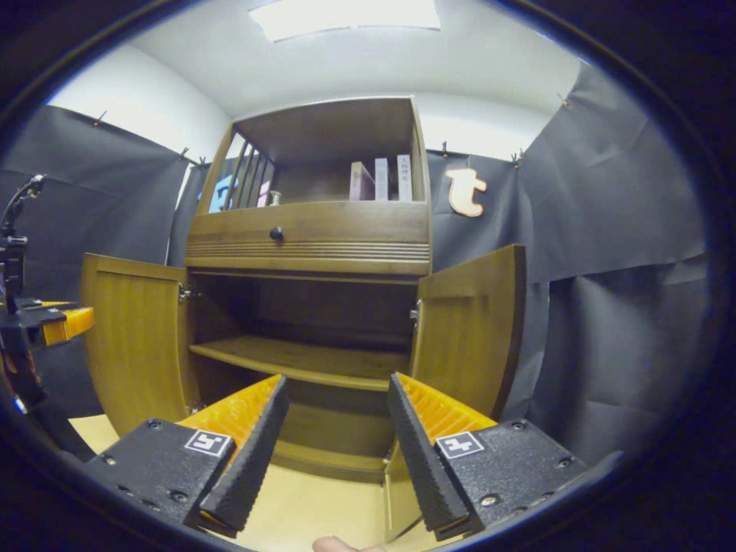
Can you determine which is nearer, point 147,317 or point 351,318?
point 147,317

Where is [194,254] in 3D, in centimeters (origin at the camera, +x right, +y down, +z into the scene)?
(-39.2, -5.8, 45.7)

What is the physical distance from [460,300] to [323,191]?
31.73 inches

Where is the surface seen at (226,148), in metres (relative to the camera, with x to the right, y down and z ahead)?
(-0.423, -0.461, 0.575)

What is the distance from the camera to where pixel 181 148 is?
42.64 inches

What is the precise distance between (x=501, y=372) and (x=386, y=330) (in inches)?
22.83

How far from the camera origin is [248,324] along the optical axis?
72.9 cm

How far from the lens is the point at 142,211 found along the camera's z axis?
76.3 centimetres

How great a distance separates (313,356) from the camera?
55.9 cm

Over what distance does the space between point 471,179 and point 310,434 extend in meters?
1.351

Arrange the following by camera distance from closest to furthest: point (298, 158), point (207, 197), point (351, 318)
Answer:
point (207, 197)
point (351, 318)
point (298, 158)

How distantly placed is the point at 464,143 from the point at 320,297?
1.296 m

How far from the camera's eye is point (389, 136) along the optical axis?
713mm

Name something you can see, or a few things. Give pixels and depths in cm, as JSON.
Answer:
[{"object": "shoe cabinet", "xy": [308, 245], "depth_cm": 43.4}]

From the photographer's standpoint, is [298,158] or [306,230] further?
[298,158]

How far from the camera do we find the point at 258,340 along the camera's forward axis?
645 millimetres

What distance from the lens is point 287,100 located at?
157.9cm

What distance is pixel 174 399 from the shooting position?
388 mm
